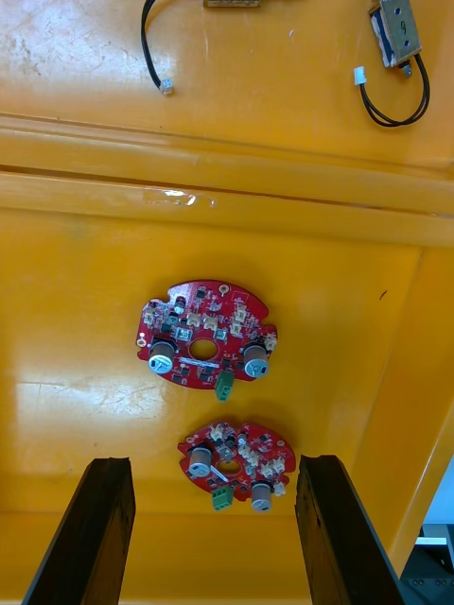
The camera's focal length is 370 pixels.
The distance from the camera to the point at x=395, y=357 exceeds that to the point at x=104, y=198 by 4 in.
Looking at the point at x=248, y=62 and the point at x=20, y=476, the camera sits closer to the point at x=248, y=62.
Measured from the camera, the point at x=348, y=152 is 9 in away.
